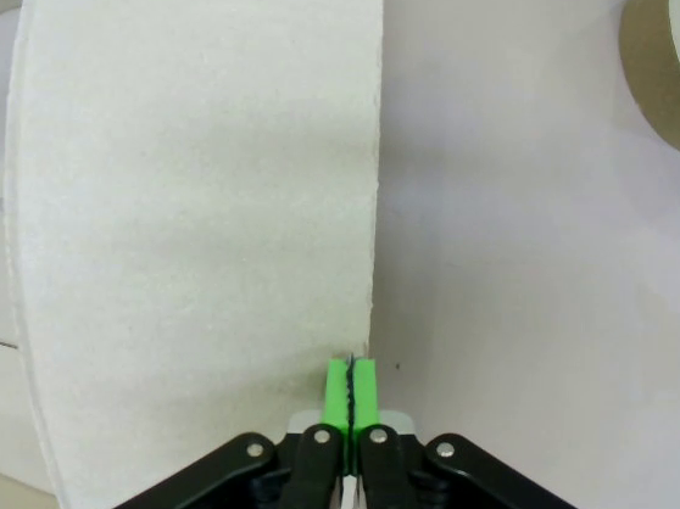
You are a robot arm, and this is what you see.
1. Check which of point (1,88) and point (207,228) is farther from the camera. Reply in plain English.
Point (1,88), I'd say.
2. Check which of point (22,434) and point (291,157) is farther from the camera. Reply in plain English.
Point (22,434), I'd say.
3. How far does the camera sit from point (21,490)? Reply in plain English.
That's 23.2 cm.
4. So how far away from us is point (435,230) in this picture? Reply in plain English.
Close to 20.7 cm.
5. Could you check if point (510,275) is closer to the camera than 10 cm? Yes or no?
no
